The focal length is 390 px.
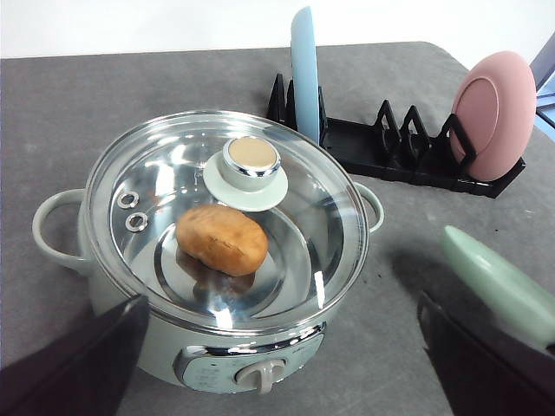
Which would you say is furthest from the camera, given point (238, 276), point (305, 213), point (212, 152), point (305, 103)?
point (305, 103)

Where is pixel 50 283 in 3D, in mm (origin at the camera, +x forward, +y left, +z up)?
(400, 240, -77)

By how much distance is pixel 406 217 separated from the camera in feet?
1.96

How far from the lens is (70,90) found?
1.941ft

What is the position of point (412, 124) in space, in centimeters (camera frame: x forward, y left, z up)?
(73.6, -23.1, 15.5)

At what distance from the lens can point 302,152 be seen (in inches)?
16.62

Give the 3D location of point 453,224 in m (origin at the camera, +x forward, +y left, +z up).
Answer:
(0.614, -0.255, -0.026)

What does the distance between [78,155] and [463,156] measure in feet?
1.89

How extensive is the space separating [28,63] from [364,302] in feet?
2.00

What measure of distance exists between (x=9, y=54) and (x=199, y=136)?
427 mm

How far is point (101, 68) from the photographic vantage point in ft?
2.12

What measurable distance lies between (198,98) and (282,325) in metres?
0.48

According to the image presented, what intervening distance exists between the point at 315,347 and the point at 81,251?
20.2 centimetres

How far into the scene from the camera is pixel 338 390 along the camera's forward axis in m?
0.40

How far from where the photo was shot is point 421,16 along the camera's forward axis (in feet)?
3.18

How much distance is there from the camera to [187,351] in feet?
0.94

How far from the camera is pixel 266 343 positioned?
0.945 ft

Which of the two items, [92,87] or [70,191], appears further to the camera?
[92,87]

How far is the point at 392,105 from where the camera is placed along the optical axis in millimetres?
809

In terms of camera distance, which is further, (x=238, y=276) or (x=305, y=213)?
(x=305, y=213)

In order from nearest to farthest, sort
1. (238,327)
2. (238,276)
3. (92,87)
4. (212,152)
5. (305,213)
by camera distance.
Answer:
(238,327) → (238,276) → (212,152) → (305,213) → (92,87)

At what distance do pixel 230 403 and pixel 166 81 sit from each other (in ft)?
1.70

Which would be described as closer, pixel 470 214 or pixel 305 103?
pixel 305 103
